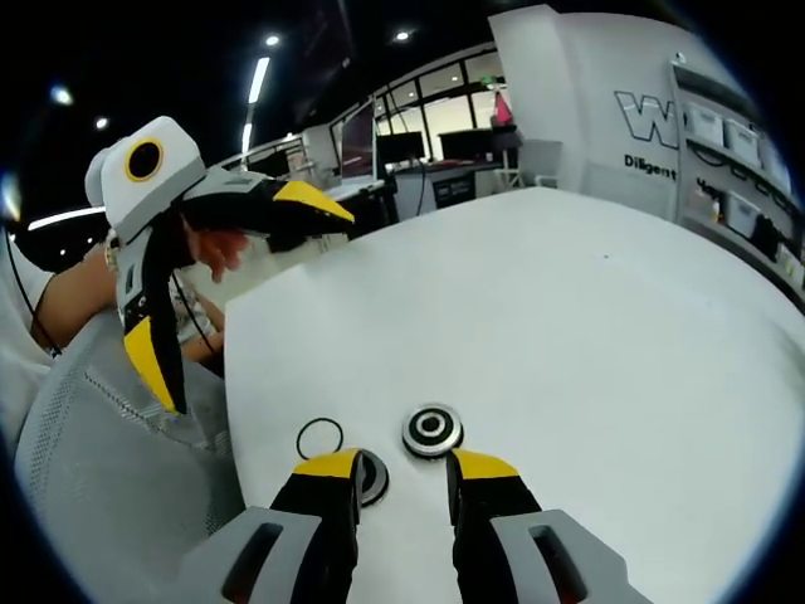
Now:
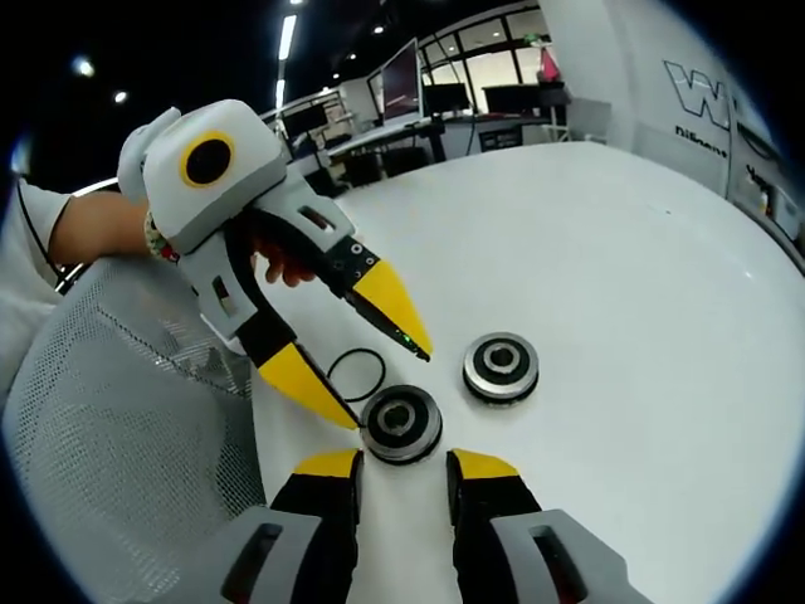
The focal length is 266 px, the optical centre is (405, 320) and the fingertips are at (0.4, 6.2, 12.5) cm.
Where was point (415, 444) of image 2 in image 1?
[368, 491]
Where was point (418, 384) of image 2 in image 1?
[369, 447]
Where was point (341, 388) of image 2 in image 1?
[305, 452]
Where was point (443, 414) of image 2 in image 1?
[390, 468]
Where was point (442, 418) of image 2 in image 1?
[388, 472]
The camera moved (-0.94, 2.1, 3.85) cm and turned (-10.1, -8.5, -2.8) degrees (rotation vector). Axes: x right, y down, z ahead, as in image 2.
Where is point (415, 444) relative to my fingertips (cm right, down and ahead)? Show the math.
In image 1: (368, 491)
Lens distortion: too large to triangulate
Depth ≈ 11.7 cm
Right of the camera ≈ 0.5 cm
Down from the camera ≈ 5.9 cm
From the fingertips = (right, down, depth) - fingertips = (0.5, 5.9, 11.7) - (0.4, 6.2, 12.5) = (0.1, -0.3, -0.8) cm
Would the fingertips close on that exact spot? yes
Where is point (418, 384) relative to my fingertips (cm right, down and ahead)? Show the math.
In image 1: (369, 447)
Lens distortion: too large to triangulate
Depth ≈ 16.0 cm
Right of the camera = (x - centre x) * depth / focal length = (418 - 405) * 16.0 / 266 = 0.8 cm
Down from the camera = (y - centre y) * depth / focal length = (384 - 320) * 16.0 / 266 = 3.8 cm
From the fingertips = (right, down, depth) - fingertips = (0.8, 3.8, 16.0) - (0.4, 6.2, 12.5) = (0.4, -2.4, 3.5) cm
Would the fingertips close on that exact spot? no
